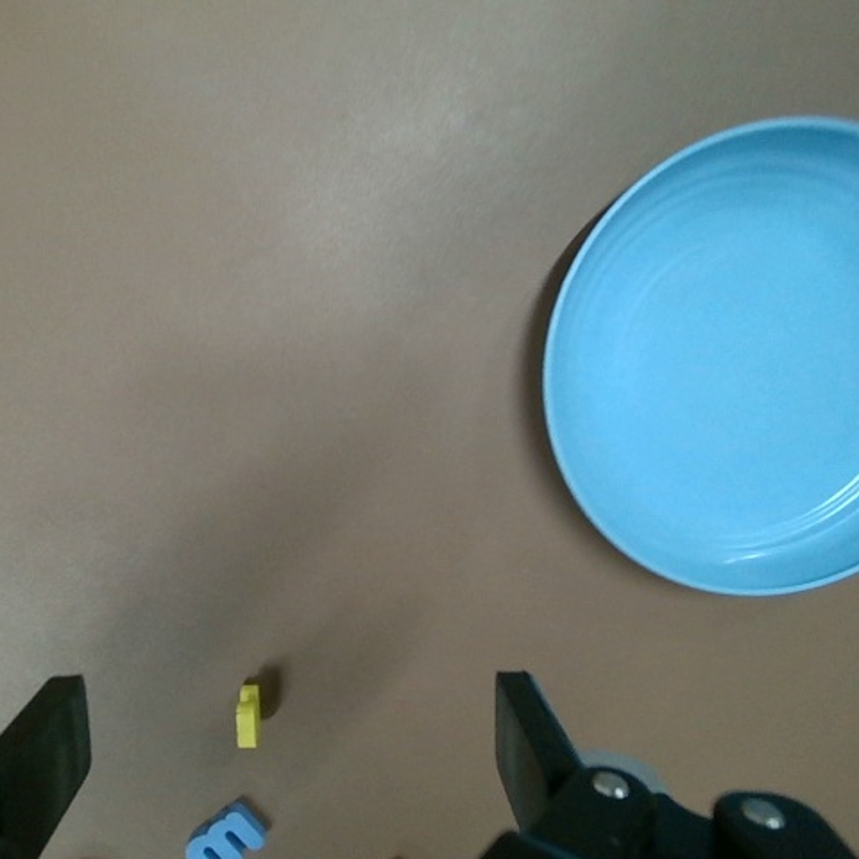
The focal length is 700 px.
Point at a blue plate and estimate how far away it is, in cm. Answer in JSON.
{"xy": [736, 349], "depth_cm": 30.6}
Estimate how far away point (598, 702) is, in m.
0.335
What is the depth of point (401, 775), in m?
0.339
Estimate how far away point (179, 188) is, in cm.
29.4
